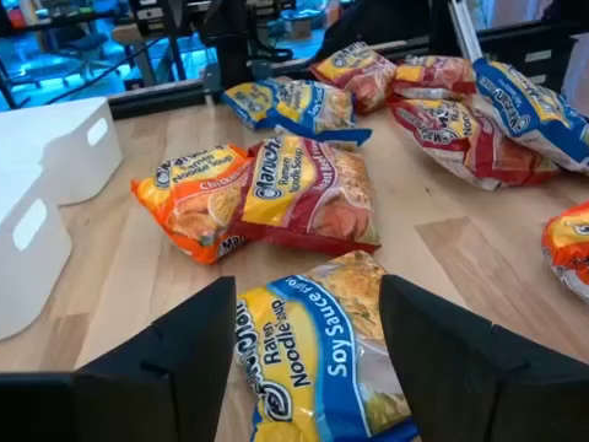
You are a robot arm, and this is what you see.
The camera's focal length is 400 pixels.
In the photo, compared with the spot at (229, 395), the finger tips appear higher.
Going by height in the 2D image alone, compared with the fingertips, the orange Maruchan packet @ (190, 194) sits higher.
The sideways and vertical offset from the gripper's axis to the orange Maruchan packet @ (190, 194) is 8.2cm left and 4.1cm down.
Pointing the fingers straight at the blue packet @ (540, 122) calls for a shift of 20.3cm right and 2.5cm up.
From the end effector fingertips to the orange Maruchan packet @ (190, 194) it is 26.3cm.
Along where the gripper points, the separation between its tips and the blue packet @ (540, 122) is 22.5cm.
